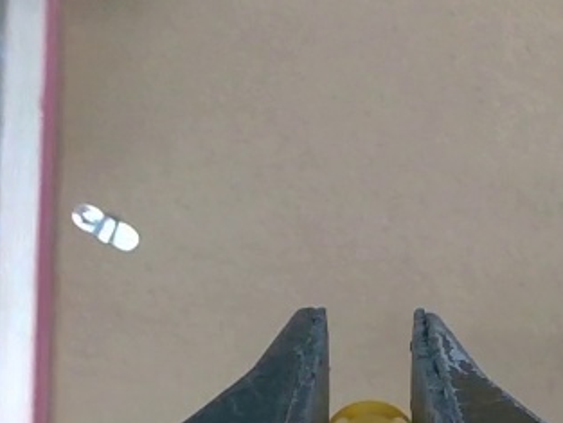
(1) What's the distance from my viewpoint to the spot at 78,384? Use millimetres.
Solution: about 273 millimetres
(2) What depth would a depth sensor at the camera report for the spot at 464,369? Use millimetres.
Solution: about 108 millimetres
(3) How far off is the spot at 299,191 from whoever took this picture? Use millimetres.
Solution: about 259 millimetres
